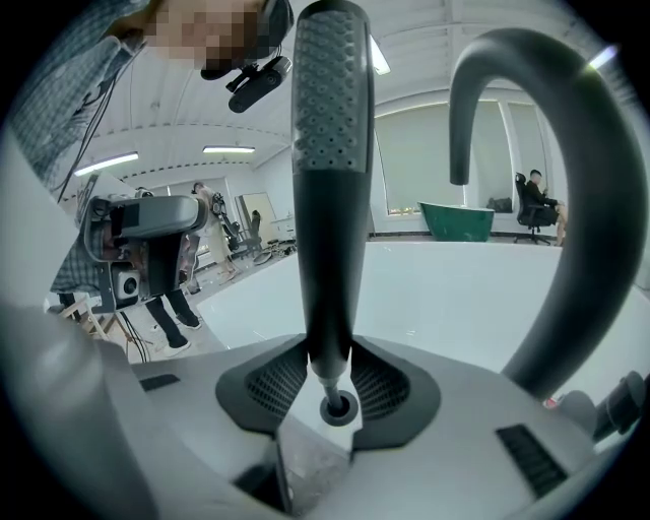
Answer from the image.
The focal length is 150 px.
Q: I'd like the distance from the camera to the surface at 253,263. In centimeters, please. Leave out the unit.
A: 324
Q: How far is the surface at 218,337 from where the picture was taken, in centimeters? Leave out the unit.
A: 34
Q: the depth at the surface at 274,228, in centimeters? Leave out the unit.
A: 465
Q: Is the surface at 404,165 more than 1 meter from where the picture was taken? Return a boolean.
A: True
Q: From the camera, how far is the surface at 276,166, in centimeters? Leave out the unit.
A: 423
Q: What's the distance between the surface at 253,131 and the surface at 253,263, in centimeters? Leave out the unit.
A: 304
